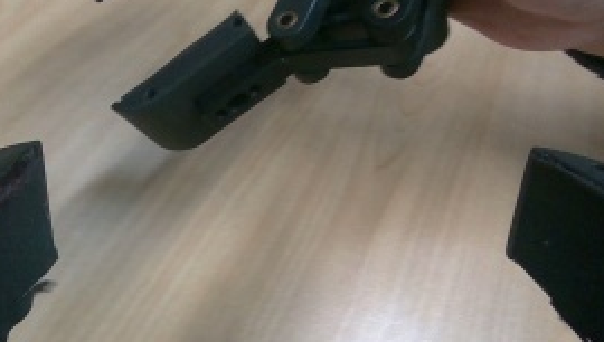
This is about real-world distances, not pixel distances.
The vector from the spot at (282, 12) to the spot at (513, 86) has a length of 26 cm.
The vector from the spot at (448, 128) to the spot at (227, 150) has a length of 13 cm.
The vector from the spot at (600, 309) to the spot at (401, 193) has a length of 17 cm.
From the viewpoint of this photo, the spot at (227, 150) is 23 cm away.
